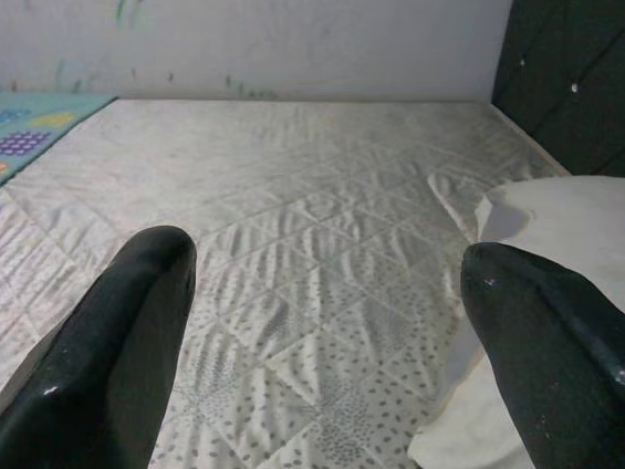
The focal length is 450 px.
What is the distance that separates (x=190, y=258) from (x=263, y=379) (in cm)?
47.5

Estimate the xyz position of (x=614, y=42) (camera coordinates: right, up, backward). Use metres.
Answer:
(0.590, 0.376, -0.885)

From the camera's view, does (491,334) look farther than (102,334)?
Yes

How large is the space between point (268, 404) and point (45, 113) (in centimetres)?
120.3

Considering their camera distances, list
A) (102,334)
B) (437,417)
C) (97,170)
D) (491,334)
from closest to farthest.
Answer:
(102,334), (491,334), (437,417), (97,170)

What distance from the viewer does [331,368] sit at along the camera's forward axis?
0.557 m

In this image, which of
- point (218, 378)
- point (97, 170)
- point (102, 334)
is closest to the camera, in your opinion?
point (102, 334)

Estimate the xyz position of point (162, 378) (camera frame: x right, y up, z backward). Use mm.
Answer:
(-27, -26, -80)

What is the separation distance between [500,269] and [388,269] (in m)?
0.646

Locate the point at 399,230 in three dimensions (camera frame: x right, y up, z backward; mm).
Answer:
(160, 8, -826)

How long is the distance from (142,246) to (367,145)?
1098 millimetres

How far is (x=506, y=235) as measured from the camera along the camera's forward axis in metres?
0.620

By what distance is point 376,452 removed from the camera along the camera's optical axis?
0.469 m

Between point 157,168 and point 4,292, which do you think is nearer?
point 4,292

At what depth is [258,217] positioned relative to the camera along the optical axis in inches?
33.42

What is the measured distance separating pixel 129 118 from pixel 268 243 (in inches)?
30.06

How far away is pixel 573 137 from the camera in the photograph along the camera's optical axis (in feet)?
3.295

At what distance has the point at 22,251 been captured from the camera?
746 mm

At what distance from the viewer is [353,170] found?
1021 mm

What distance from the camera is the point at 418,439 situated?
1.469 feet

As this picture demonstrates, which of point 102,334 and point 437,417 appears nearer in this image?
point 102,334

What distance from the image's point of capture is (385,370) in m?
0.558

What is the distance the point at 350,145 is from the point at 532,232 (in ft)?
2.108
